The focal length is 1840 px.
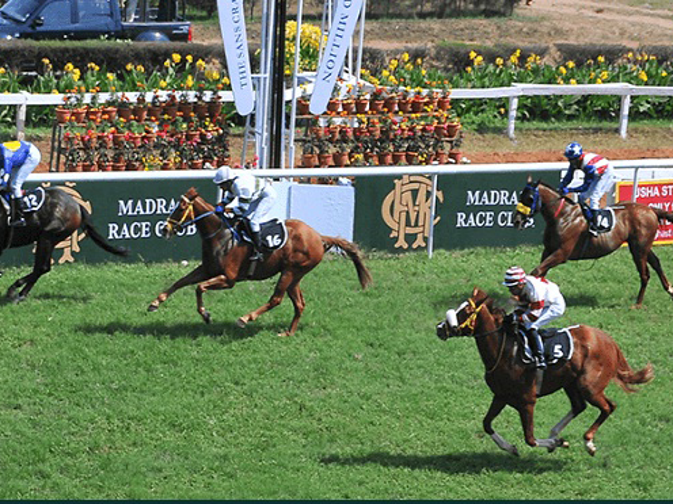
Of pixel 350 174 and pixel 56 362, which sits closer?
pixel 56 362

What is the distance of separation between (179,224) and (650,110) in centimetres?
1431

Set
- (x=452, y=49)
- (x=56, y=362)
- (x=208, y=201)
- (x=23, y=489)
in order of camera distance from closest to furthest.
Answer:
(x=23, y=489) < (x=56, y=362) < (x=208, y=201) < (x=452, y=49)

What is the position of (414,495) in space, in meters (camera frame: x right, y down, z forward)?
(0.58, 1.82, 13.67)

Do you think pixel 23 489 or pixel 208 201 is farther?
pixel 208 201

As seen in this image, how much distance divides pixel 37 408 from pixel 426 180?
667cm

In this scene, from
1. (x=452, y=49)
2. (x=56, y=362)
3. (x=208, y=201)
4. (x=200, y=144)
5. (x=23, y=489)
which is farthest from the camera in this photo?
(x=452, y=49)

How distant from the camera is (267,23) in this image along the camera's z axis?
22665 millimetres

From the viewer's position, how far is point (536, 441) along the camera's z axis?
14.3 metres

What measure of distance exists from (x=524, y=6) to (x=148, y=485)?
3030 centimetres

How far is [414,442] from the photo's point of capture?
14948 mm

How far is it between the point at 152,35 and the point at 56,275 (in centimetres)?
1314

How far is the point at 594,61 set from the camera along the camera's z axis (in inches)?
1220

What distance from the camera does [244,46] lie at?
2236 centimetres

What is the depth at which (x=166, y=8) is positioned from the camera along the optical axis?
32468mm

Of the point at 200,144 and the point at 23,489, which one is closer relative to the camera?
the point at 23,489

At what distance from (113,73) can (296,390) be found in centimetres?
1354

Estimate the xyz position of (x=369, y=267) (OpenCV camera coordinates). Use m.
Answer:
(0.37, 0.17, 20.15)

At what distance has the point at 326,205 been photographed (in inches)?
800

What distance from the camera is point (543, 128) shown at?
2891 cm

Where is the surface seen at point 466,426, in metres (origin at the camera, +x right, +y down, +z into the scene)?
(1.08, 1.46, 15.34)

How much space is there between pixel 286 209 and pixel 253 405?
194 inches

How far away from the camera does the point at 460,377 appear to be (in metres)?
16.6
